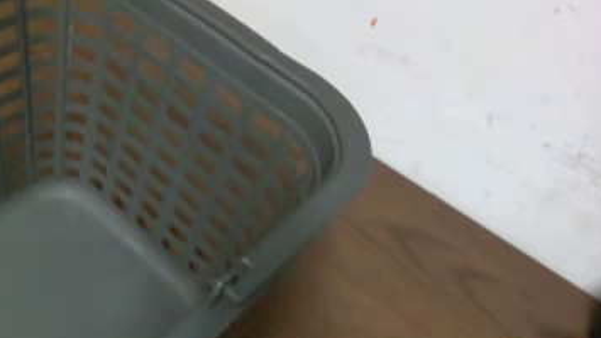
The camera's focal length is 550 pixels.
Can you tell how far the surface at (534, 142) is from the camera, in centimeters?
66.5 cm.
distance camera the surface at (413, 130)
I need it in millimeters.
732 mm.
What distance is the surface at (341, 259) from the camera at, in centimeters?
63.3 cm.
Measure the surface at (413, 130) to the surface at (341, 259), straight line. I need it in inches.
8.1 in.
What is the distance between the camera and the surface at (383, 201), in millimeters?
720 mm.
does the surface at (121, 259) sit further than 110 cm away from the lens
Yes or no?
No.
